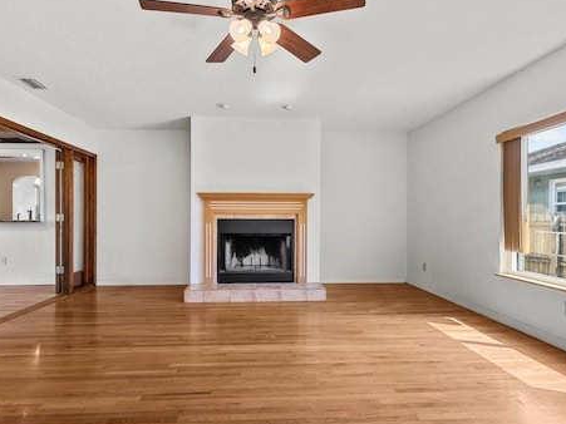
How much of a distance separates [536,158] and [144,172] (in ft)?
16.9

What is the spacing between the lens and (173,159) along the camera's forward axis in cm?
587

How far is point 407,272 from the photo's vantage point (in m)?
6.07

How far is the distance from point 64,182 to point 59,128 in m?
0.76

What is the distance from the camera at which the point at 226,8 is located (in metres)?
2.38

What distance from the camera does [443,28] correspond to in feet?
9.06

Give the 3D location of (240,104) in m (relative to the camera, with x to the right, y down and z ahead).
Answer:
(-0.53, -1.32, 4.56)

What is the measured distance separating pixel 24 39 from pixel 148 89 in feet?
4.13

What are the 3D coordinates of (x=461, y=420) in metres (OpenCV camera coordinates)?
(0.93, 1.09, 1.88)

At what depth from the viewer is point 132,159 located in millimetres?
5816

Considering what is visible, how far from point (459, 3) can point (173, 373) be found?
10.2 feet

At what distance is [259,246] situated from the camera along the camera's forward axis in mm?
5397

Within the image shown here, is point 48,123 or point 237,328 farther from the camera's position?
point 48,123

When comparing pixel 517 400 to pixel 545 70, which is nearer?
pixel 517 400

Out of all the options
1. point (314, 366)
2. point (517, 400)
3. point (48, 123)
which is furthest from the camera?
point (48, 123)

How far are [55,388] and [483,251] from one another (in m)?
4.17

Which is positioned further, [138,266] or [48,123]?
[138,266]

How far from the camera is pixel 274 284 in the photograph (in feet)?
16.4

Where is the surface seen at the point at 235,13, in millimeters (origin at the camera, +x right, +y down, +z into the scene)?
(-280, -1159, 2187)

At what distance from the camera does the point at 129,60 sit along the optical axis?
327 centimetres

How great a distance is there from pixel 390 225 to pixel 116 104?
4454 millimetres

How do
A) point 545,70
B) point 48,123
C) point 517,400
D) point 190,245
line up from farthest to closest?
point 190,245, point 48,123, point 545,70, point 517,400

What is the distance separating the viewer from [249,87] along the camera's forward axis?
396cm
